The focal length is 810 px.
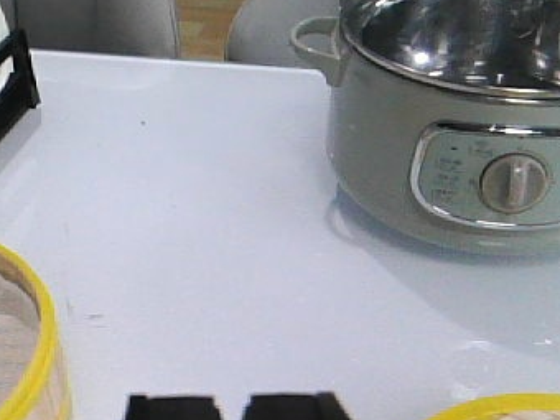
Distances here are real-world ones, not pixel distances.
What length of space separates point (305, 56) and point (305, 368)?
9.01 inches

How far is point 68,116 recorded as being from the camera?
2.496ft

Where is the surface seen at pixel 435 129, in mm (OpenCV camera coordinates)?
(98, -51, 523)

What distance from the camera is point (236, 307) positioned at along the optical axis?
0.552 m

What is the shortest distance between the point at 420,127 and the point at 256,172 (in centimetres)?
19.3

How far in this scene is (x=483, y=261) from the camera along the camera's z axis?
0.597 meters

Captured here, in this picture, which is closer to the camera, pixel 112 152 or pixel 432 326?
pixel 432 326

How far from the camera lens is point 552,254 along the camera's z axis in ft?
1.980

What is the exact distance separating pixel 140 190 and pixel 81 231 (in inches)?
2.69

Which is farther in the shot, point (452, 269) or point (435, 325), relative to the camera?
point (452, 269)

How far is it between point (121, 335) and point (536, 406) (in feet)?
0.844

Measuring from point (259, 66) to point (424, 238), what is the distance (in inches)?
13.23

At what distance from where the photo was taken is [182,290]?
56.5 cm

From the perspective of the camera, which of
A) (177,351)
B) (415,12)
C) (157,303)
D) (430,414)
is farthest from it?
(415,12)

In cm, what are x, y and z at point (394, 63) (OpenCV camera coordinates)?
(7.3, -9.4, 53.4)

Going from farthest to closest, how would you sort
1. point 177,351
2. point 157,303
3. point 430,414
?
point 157,303 > point 177,351 > point 430,414

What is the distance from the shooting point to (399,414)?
48.1 centimetres

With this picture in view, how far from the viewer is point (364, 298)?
1.839ft

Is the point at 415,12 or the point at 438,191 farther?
the point at 415,12

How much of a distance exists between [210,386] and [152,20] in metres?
0.507

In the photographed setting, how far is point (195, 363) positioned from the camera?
20.05 inches

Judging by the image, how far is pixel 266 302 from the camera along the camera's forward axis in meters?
0.558

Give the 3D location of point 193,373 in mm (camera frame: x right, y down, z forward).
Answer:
(-54, 102, 503)
